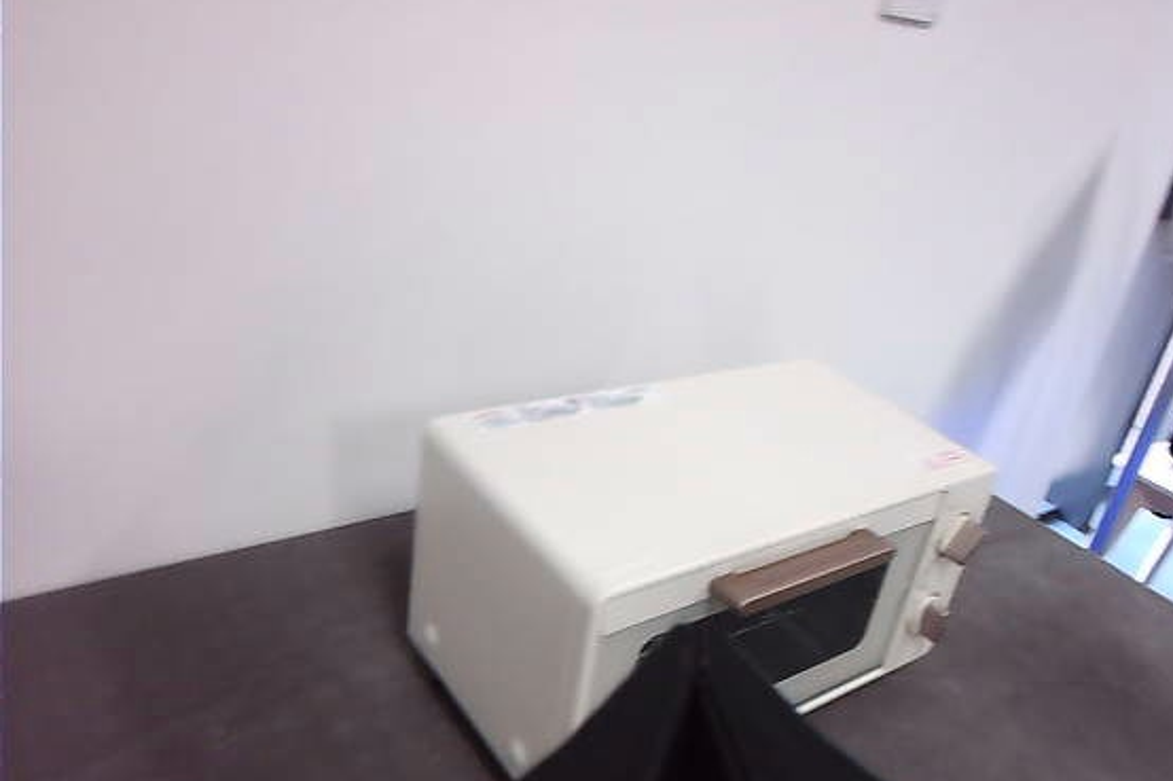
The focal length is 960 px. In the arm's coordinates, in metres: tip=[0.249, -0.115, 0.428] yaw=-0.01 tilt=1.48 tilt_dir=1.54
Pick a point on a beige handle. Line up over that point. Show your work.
Beige handle: pixel (754, 589)
Going straight down, the gripper lands: below the image
Error right in the image ≈ 0.067 m
Error up in the image ≈ 0.359 m
Image right, in the arm's axes = (cos(yaw), sin(yaw)) = (cos(-0.01), sin(-0.01)) = (1.000, -0.010)
Image up, in the arm's axes = (-sin(yaw), cos(yaw)) = (0.010, 1.000)
Move = error right × image right + error up × image up = 0.067 × (1.000, -0.010) + 0.359 × (0.010, 1.000) = (0.071, 0.358) m
New position = tip + move = (0.249, -0.115) + (0.071, 0.358) = (0.320, 0.243) m
Length of the move = √(0.071² + 0.358²) = 0.365 m
Lined up already (within 0.02 m)? 0.365 ≥ 0.02, so no
